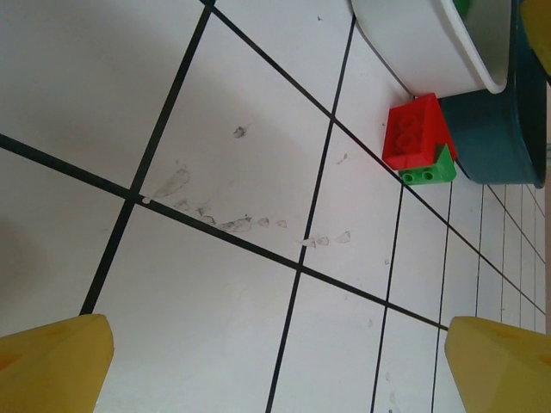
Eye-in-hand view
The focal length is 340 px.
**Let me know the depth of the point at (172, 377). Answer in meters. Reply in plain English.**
The estimated depth of the point at (172, 377) from the camera is 0.137 m.

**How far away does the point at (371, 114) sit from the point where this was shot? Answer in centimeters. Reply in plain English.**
The estimated depth of the point at (371, 114) from the camera is 25.6 cm.

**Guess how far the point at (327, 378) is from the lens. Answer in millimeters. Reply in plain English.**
Measured from the camera, the point at (327, 378) is 202 mm away.

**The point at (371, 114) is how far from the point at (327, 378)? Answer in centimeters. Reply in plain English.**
The distance separating the point at (327, 378) and the point at (371, 114) is roughly 18.5 cm.

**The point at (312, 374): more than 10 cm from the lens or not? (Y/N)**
Y

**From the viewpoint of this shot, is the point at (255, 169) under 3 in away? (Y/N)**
N

